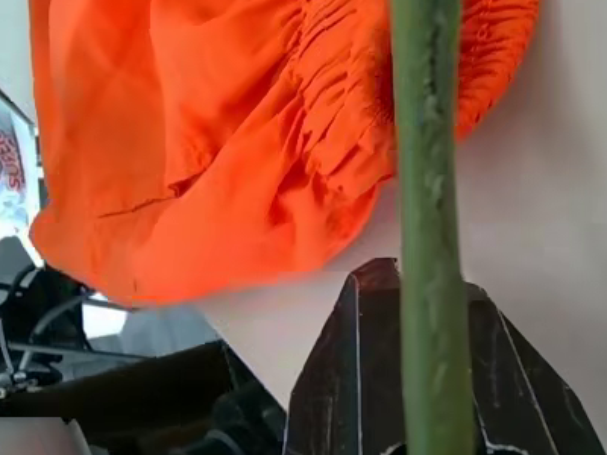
**Estimate the camera's range to the surface at x=592, y=442. Measure in centimeters. A rough figure will do. Digits only.**
6

**Tell me how far into the scene the surface at x=214, y=28 sits, measured from the camera. Measure in centimeters. A rough figure will do. Digits only.**
14

**how far away is the surface at x=308, y=116 from the camera in this shot
Measure in centimeters. A rough figure will do. Digits only.**
11

